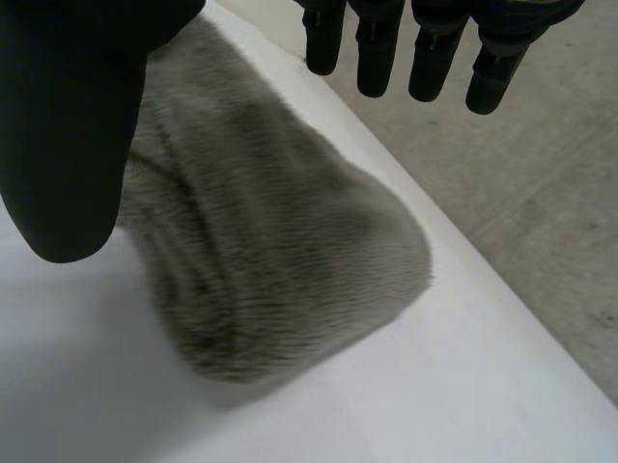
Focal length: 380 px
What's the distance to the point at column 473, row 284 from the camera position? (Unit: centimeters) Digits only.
48.8
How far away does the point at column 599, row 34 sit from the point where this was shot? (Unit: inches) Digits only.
22.4
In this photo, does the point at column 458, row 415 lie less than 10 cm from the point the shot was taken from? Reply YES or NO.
NO
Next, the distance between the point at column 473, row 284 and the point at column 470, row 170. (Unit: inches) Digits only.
10.5
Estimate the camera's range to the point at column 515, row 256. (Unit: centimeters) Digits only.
62.6
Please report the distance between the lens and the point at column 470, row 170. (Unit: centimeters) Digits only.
67.5
